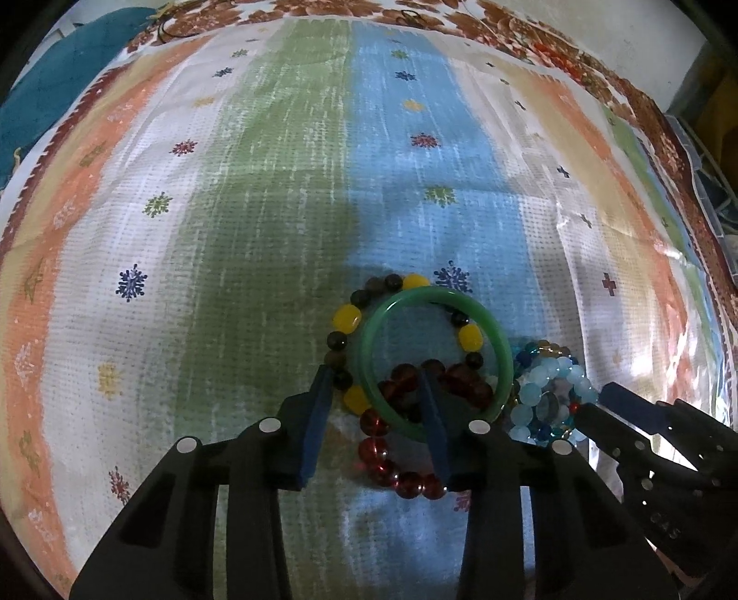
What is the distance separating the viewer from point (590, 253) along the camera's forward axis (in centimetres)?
17.4

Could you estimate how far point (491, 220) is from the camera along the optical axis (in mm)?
167

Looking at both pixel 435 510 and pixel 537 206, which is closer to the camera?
pixel 435 510

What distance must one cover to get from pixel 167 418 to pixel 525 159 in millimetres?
308

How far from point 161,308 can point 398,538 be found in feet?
0.546

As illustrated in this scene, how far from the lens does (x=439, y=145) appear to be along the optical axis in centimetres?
18.6

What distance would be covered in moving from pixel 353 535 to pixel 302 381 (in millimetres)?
79

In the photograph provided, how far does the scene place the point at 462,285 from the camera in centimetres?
15.1

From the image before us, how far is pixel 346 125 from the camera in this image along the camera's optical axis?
0.181 meters

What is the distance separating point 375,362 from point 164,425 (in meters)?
0.110

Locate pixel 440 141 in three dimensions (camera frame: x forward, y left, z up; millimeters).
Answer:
(188, -51, 125)

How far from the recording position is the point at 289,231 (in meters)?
0.148

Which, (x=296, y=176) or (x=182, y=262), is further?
(x=296, y=176)

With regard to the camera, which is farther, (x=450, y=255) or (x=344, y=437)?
(x=450, y=255)

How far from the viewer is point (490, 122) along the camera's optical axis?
0.212 metres

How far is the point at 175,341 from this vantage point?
0.115 m

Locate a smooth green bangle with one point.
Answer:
(436, 363)

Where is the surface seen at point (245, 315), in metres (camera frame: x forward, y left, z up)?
(0.129, 0.063, -0.005)
